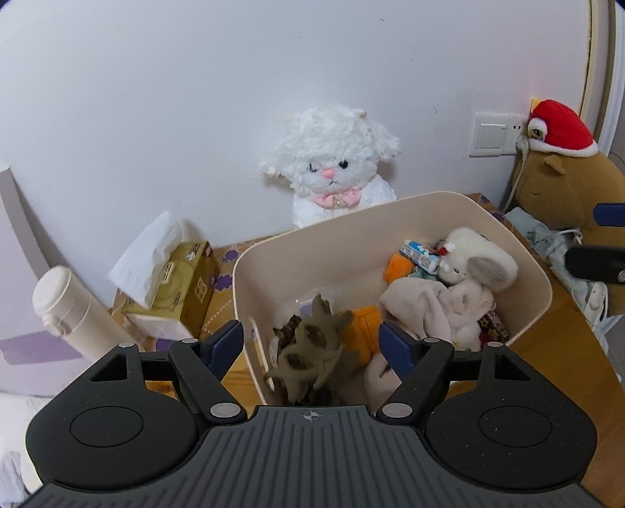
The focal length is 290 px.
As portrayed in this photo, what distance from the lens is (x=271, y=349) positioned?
290 millimetres

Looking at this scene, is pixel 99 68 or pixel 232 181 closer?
pixel 99 68

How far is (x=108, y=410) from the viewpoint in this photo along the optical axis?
5.1cm

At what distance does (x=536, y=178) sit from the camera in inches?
15.84

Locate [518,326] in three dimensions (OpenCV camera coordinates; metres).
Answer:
(0.235, 0.077, 0.263)

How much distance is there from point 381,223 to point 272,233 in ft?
0.695

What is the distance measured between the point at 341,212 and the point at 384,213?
5.0 cm

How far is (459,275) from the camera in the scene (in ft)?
0.869

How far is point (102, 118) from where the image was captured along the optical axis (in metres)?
0.285

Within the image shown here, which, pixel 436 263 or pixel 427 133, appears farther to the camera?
pixel 427 133

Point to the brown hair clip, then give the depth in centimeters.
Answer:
(313, 352), 21.5 centimeters

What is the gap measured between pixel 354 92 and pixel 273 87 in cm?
10.9

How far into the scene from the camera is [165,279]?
0.349 meters

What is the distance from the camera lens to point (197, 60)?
0.901ft

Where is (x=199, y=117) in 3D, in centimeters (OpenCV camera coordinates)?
(-14.4, -18.2, 32.7)

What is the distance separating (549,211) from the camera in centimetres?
39.9

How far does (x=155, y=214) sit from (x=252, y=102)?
0.226m

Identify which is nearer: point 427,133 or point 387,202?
point 387,202
